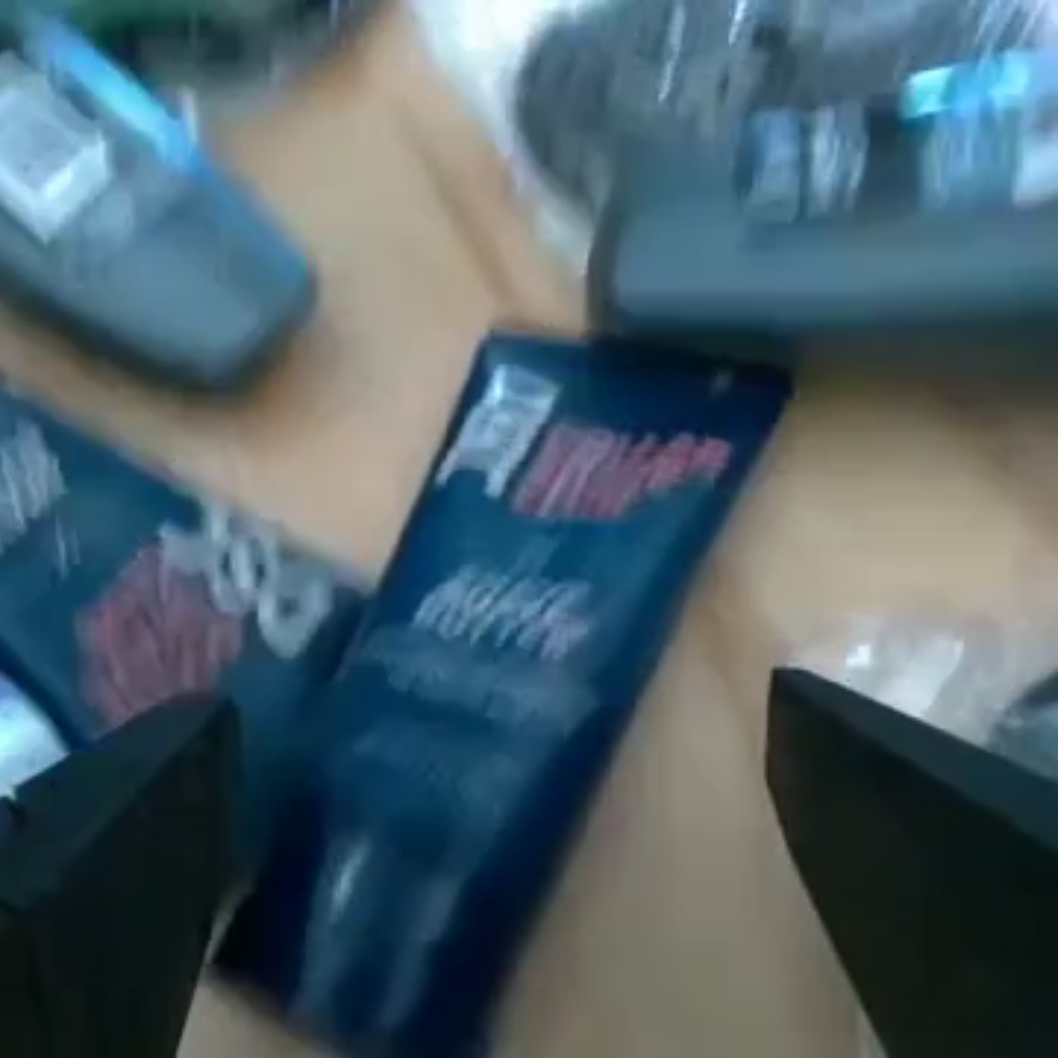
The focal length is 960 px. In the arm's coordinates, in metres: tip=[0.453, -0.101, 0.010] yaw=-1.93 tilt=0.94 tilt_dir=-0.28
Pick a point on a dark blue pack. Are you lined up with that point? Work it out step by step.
Dark blue pack: at (489, 648)
Where the gripper would land if it went straight down: (495, 706)
Offset right in the picture: about -0.001 m
Offset up in the picture: about 0.007 m
Picture right, in the arm's axes = (cos(yaw), sin(yaw)) = (cos(-1.93), sin(-1.93)) = (-0.352, -0.936)
Picture up, in the arm's axes = (-sin(yaw), cos(yaw)) = (0.936, -0.352)
Move = offset right * picture right + offset up * picture up = -0.001 * (-0.352, -0.936) + 0.007 * (0.936, -0.352) = (0.007, -0.002) m
Target = tip + move = (0.453, -0.101) + (0.007, -0.002) = (0.460, -0.103) m
Distance to move = sqrt(0.007^2 + (-0.002)^2) = 0.007 m
Lined up (within 0.02 m)? 0.007 < 0.02, so yes
